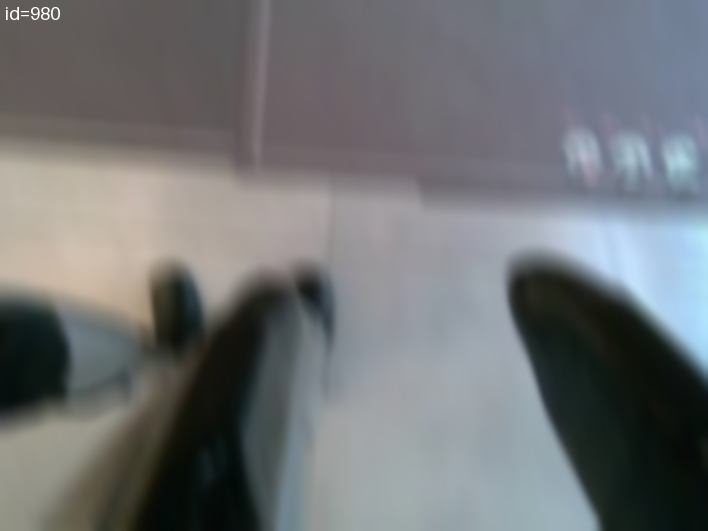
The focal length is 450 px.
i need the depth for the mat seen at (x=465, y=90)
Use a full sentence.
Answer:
In camera coordinates, the mat seen at (x=465, y=90) has a depth of 59.5 cm.
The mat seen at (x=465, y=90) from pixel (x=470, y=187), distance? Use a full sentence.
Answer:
As the crow flies, the mat seen at (x=465, y=90) to pixel (x=470, y=187) is 12.9 cm.
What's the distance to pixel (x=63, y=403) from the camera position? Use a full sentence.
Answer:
The range from the camera to pixel (x=63, y=403) is 37.8 cm.
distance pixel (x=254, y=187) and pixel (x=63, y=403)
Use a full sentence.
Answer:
Pixel (x=254, y=187) and pixel (x=63, y=403) are 36.1 cm apart.
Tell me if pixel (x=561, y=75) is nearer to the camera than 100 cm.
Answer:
yes
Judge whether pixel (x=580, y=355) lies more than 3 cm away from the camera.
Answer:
yes
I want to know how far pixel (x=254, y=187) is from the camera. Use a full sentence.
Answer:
The distance between the lens and pixel (x=254, y=187) is 64.0 cm.
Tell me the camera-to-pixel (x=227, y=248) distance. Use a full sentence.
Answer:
In camera coordinates, pixel (x=227, y=248) has a depth of 65.0 cm.
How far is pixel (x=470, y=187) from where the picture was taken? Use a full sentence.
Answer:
The camera sees pixel (x=470, y=187) at a depth of 61.9 cm.
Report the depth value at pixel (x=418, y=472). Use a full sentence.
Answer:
From where the picture was taken, pixel (x=418, y=472) is about 65.1 cm away.
